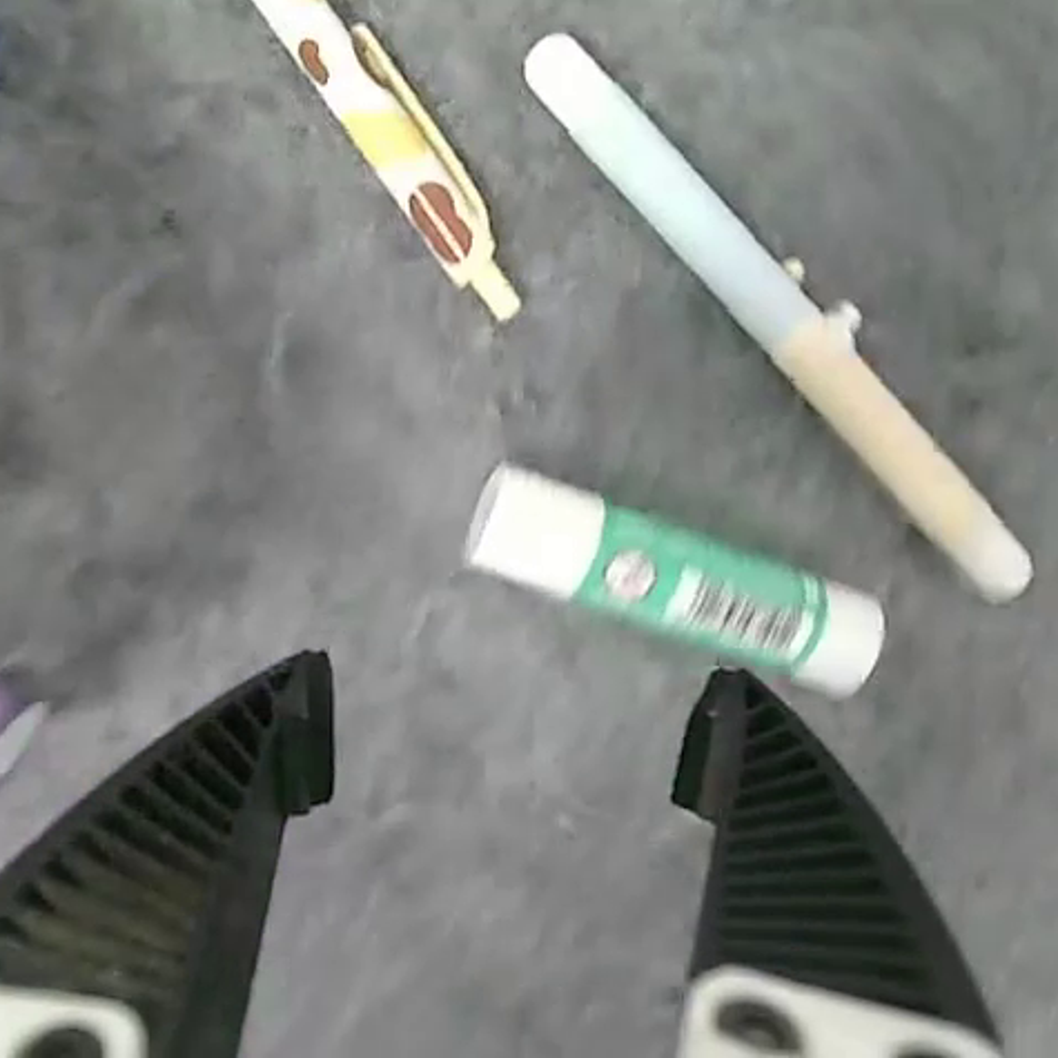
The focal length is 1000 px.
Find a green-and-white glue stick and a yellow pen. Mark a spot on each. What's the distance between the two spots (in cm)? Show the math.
Green-and-white glue stick: pixel (678, 582), depth ≈ 20.2 cm
Yellow pen: pixel (388, 148), depth ≈ 20.0 cm
Difference across the image ≈ 10.4 cm
Depth difference = 20.2 − 20.0 = 0.2 cm
Distance = √(difference across the image² + depth difference²) = √(10.4² + 0.2²) = 10.4 cm
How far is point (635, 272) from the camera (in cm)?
21.0
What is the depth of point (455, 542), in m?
0.215
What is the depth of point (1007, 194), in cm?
21.1
